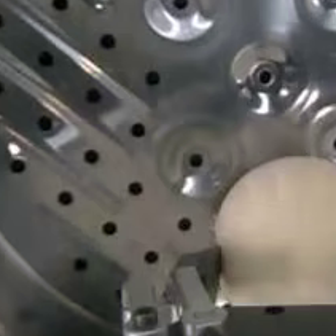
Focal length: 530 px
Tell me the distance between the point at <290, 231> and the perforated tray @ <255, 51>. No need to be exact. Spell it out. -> Nine centimetres.
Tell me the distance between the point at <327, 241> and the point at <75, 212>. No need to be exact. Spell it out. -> Twelve centimetres.
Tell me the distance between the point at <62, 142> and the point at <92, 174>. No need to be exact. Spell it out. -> Two centimetres.
